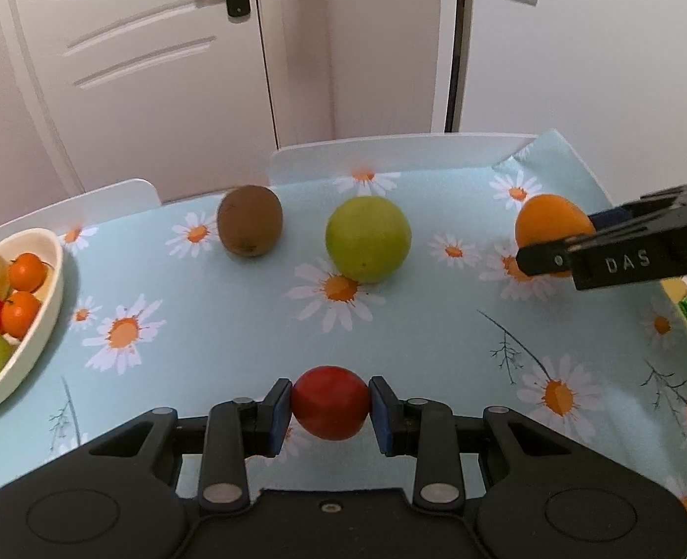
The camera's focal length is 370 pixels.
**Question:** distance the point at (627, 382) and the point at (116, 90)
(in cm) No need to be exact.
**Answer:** 133

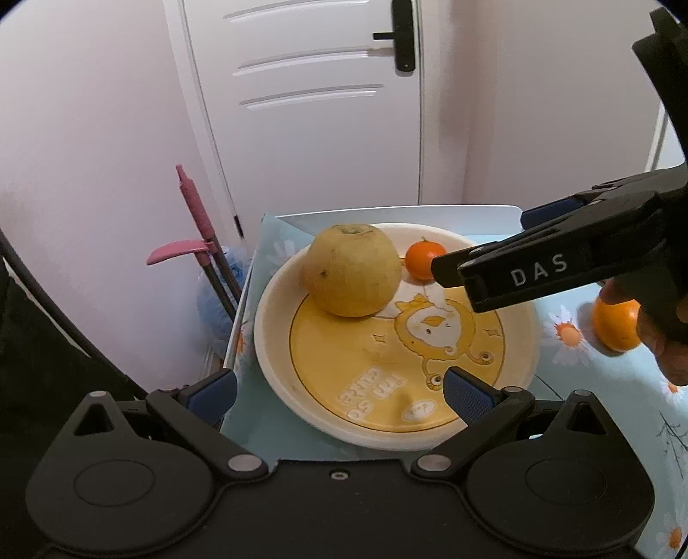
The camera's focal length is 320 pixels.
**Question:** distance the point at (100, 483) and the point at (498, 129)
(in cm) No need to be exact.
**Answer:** 108

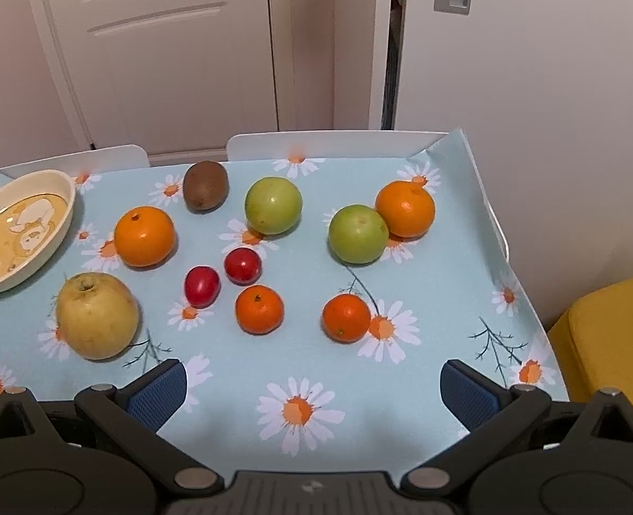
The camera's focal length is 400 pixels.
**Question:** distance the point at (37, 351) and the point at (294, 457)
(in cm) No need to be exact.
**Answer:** 26

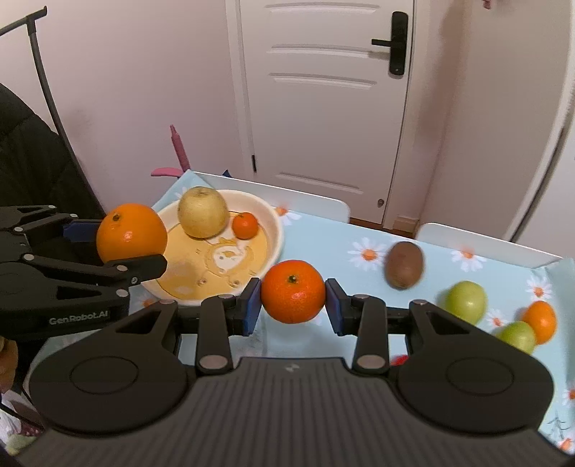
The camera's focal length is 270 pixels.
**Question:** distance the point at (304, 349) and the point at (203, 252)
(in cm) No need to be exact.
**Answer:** 19

